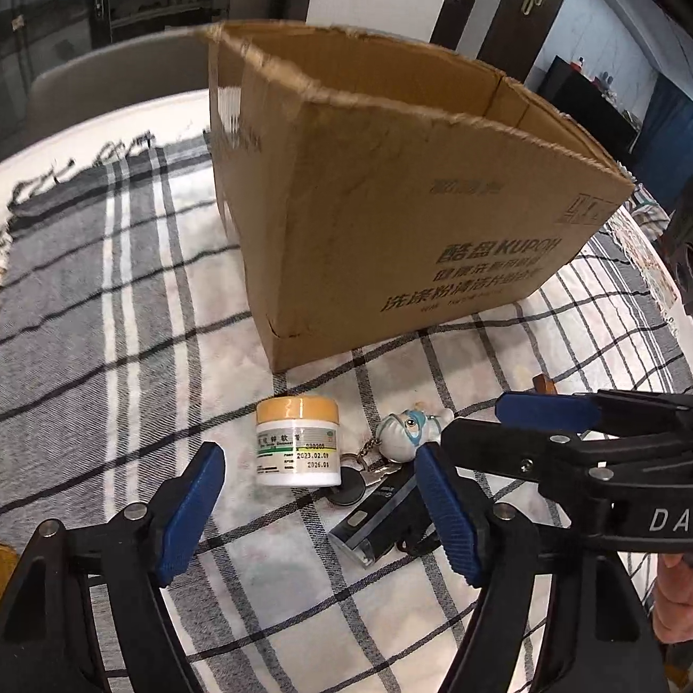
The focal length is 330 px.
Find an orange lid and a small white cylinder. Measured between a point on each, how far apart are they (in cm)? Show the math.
Orange lid: pixel (277, 408), depth ≈ 14.2 cm
Small white cylinder: pixel (295, 429), depth ≈ 13.7 cm
Gap across the image ≈ 1.2 cm
Depth gap = 14.2 − 13.7 = 0.5 cm
Straight-line distance = √(gap across the image² + depth gap²) = √(1.2² + 0.5²) = 1.3 cm
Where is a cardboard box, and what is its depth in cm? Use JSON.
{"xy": [396, 186], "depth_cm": 7.9}
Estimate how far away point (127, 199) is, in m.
0.228
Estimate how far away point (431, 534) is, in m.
0.158
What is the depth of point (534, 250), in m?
0.148
